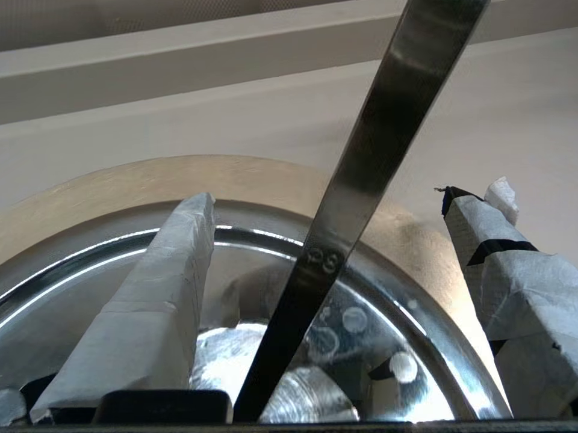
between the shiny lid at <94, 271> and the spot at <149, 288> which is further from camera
I think the shiny lid at <94, 271>.

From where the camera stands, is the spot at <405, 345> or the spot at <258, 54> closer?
The nearer one is the spot at <405, 345>.

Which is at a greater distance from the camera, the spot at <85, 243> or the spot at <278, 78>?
The spot at <278, 78> is more distant.

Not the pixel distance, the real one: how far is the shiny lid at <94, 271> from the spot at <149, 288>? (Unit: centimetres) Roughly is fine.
roughly 9 centimeters

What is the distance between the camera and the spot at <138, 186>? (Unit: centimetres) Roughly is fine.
Estimated at 17 centimeters.

